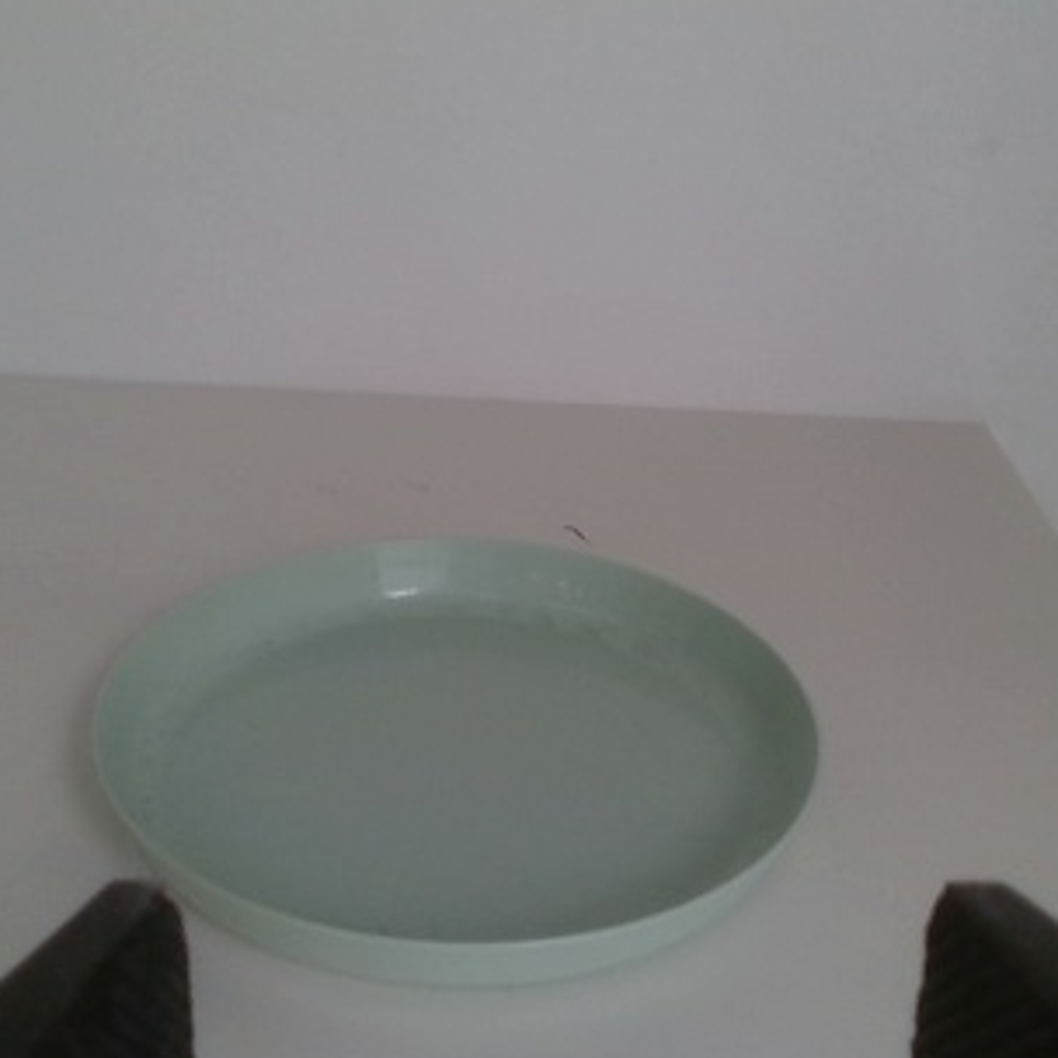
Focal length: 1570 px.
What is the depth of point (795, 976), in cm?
35.7
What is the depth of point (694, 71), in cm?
58.8
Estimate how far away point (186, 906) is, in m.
0.362
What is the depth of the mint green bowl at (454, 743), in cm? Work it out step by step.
Physical size ~ 18.1 cm
Edges: (99, 762), (812, 762)
Size in pixels = 812 - 99 = 713 px
Depth = focal length * physical size / size in pixels = 1570 * 18.1 / 713 = 39.9 cm
